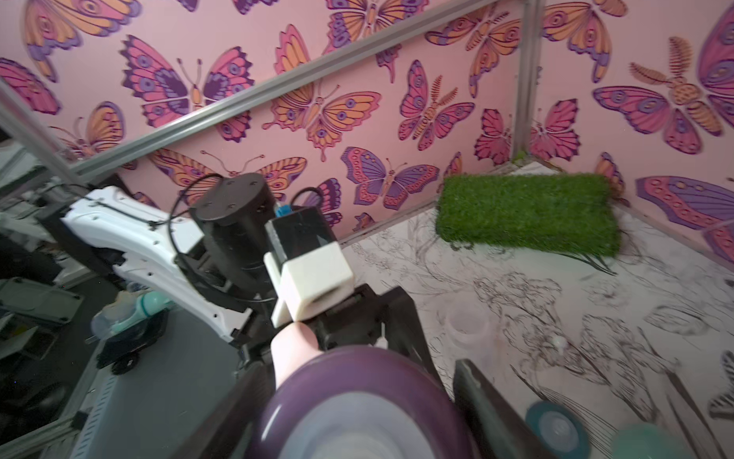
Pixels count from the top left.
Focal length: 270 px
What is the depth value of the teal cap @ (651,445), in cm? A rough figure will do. 30 cm
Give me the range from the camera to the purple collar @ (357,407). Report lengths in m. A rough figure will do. 0.07 m
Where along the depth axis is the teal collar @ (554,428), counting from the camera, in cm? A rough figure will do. 34 cm
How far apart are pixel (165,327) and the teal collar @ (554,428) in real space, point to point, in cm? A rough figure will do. 84 cm
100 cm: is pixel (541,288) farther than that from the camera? no
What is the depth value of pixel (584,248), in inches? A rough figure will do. 20 in
